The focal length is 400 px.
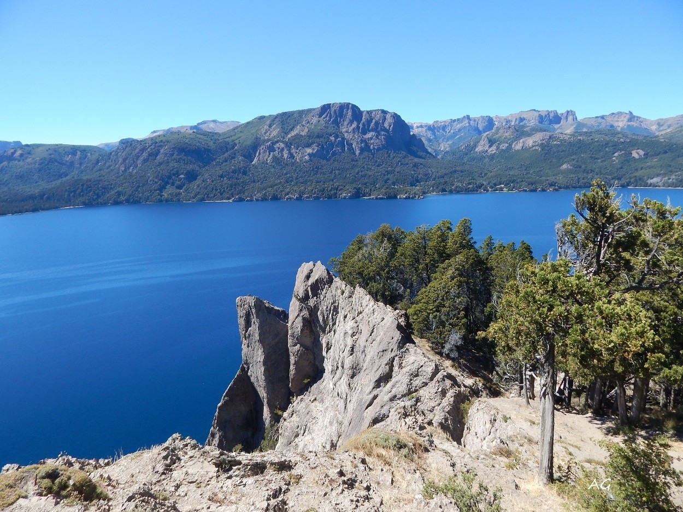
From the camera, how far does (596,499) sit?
1320cm

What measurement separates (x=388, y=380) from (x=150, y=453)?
16.0m

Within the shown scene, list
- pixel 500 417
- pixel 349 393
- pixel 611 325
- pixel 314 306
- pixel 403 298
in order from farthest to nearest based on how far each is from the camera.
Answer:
pixel 403 298, pixel 314 306, pixel 349 393, pixel 500 417, pixel 611 325

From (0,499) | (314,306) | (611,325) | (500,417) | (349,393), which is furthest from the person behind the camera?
(314,306)

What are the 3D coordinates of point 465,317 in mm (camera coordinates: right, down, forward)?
(12516, 6244, 40125)

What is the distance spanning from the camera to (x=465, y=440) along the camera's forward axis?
22.4 metres

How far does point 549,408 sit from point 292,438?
26.0m

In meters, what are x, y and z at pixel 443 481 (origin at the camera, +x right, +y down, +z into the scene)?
(4.14, 9.10, 16.03)

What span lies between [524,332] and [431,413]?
9606 millimetres

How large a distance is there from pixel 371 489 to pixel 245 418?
32481 millimetres

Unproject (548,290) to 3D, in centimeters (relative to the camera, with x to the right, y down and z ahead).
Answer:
(825, 139, 1582)

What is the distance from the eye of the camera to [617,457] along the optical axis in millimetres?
12797

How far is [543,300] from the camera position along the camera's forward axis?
15.3 m

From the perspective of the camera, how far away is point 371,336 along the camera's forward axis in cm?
3206

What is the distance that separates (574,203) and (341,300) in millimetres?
21669

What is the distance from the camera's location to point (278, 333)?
140 ft

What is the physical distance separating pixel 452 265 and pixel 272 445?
86.1 ft

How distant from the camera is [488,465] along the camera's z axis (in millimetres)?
18016

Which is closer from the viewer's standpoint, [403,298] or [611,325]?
[611,325]

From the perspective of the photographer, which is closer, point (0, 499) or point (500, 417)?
point (0, 499)

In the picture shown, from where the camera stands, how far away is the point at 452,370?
34.1 meters

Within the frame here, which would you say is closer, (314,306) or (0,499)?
(0,499)

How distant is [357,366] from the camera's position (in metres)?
32.2
